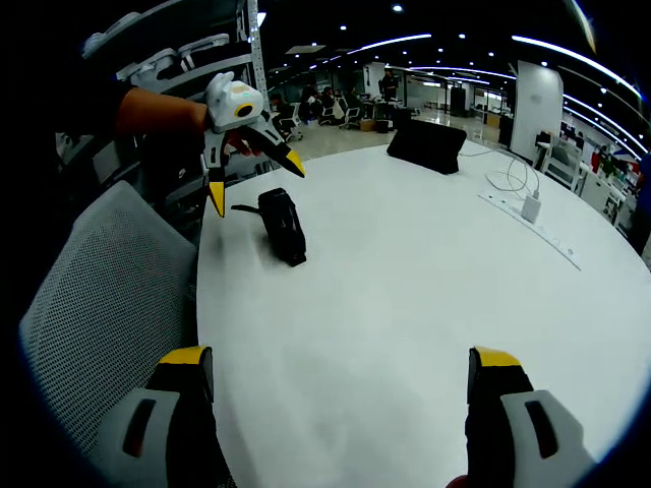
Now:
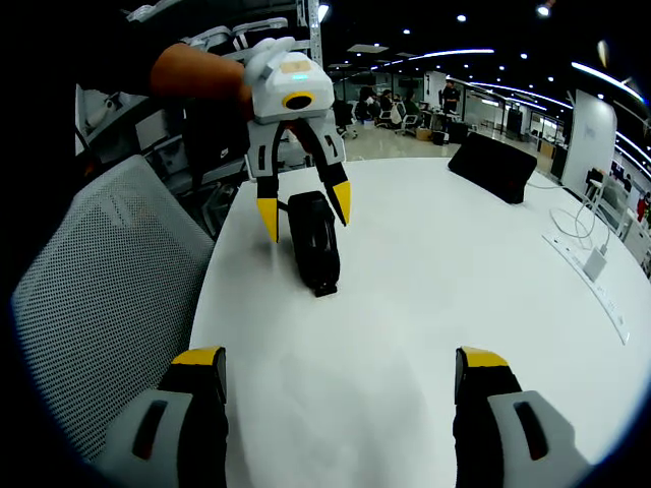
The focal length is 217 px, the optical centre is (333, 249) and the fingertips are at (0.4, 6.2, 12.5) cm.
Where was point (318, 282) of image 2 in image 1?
[290, 254]
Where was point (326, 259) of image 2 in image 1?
[294, 237]
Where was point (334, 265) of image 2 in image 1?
[300, 241]
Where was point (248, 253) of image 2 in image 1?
[229, 248]
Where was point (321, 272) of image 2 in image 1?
[292, 247]
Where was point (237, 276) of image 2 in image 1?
[224, 267]
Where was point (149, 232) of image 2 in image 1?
[140, 247]
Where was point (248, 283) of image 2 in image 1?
[234, 268]
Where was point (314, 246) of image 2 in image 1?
[284, 226]
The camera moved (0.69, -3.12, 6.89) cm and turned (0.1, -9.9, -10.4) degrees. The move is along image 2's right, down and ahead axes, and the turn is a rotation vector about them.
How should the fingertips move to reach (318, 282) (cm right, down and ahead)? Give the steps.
Same point in image 1: (290, 254)
Lens distortion: small
Corrected for the turn = (290, 254) rotated by (-0.1, 9.9, 10.4) degrees = (328, 250)
Parallax in y = 250 - 282 = -32 px
Pixels from centre = 250 - 249 = 1 px
Depth = (focal length × move down - pixels from centre × move ahead) / parallax = (217 × (-3.12) - 1 × 6.89) / (-32) = (-677.04 - 6.89) / (-32) = -683.93 / (-32) = 21.4 cm
Right of the camera = (x - centre x) × depth / focal length = (318 - 333) × 21.4 / 217 = -1.5 cm
Down from the camera = (y - centre y) × depth / focal length = (282 - 249) × 21.4 / 217 = 3.3 cm
From the fingertips = (right, down, depth) - fingertips = (-1.5, 3.3, 21.4) - (0.4, 6.2, 12.5) = (-1.9, -2.9, 8.9) cm
Between the fingers? no
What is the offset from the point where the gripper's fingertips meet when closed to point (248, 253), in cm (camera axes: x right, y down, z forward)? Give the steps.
Same point in image 1: (229, 248)
Lens distortion: too large to triangulate
Depth by eye ≈ 29.3 cm
Right of the camera ≈ -12.1 cm
Down from the camera ≈ 0.6 cm
From the fingertips = (right, down, depth) - fingertips = (-12.1, 0.6, 29.3) - (0.4, 6.2, 12.5) = (-12.5, -5.6, 16.8) cm
Between the fingers? no
